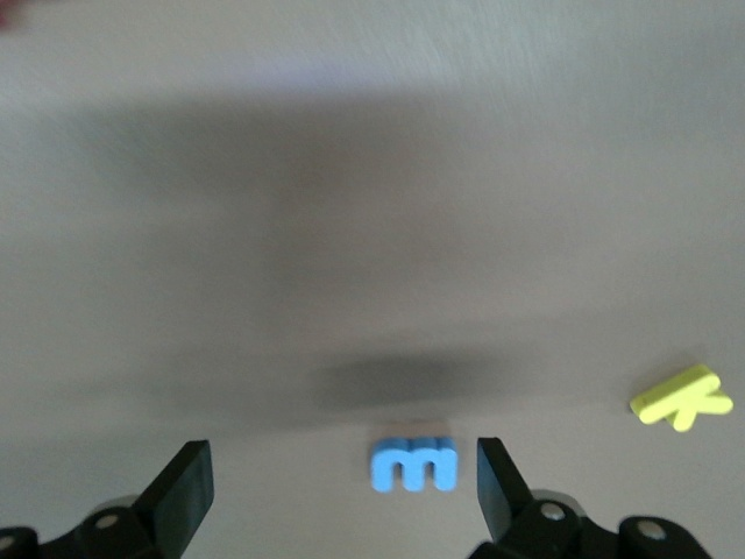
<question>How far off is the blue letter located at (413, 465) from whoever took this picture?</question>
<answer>19.1cm.</answer>
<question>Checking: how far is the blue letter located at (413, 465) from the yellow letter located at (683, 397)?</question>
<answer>11.2cm.</answer>
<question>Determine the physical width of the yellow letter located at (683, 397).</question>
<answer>2.1cm.</answer>
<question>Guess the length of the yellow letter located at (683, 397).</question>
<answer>3.3cm.</answer>
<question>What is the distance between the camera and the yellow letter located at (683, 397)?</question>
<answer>17.7cm.</answer>
